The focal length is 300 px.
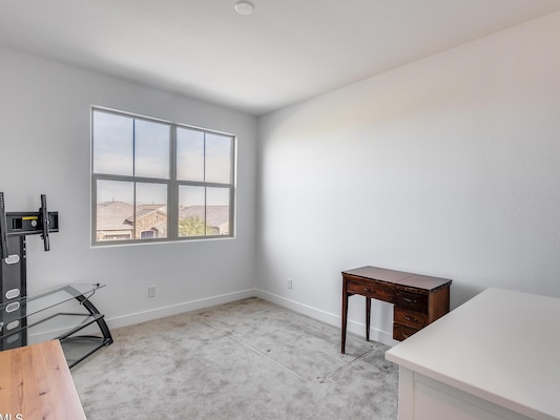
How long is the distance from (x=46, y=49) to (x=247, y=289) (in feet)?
11.4

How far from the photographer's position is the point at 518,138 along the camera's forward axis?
7.16 feet

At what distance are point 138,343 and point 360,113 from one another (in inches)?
126

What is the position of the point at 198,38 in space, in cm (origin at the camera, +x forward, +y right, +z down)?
(244, -65, -137)

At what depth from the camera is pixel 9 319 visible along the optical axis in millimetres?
2288

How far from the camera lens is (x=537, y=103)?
211 cm

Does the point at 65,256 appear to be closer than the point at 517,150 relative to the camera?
No

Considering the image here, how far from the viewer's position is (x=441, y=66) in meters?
2.58

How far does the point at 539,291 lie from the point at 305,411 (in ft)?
5.97

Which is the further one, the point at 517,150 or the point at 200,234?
the point at 200,234

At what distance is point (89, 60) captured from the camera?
2.85 metres

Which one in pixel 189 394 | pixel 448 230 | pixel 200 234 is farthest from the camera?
pixel 200 234

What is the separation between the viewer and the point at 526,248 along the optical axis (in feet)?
7.03

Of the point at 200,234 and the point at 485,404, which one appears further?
the point at 200,234

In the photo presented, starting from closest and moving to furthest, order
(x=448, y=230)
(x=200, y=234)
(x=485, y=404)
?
(x=485, y=404), (x=448, y=230), (x=200, y=234)

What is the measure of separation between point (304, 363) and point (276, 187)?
7.61 feet

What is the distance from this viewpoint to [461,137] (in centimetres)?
246

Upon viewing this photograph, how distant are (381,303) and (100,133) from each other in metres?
3.40

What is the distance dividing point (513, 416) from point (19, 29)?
11.9 feet

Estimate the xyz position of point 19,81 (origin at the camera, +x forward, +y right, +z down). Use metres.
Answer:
(2.72, -2.30, -1.14)

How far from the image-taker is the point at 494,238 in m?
2.29

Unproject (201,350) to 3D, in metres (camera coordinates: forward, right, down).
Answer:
(2.79, -0.73, 1.30)

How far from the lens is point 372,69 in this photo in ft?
9.63
